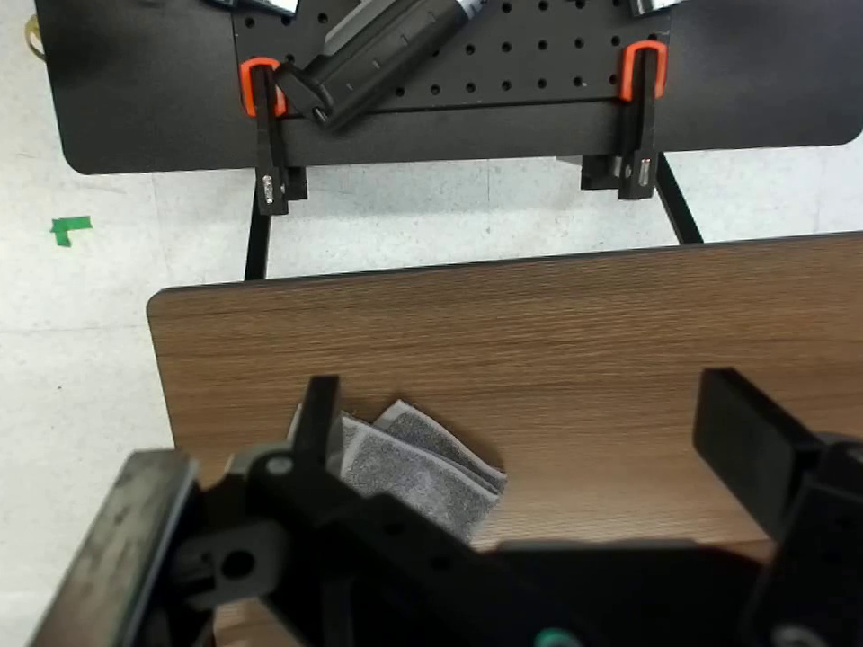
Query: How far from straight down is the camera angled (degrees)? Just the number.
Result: 18
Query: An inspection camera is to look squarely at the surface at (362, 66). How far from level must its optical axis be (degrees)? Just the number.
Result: 79
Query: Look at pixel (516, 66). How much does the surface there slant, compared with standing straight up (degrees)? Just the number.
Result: 90
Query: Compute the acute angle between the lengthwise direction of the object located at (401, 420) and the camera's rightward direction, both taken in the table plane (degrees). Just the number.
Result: 31
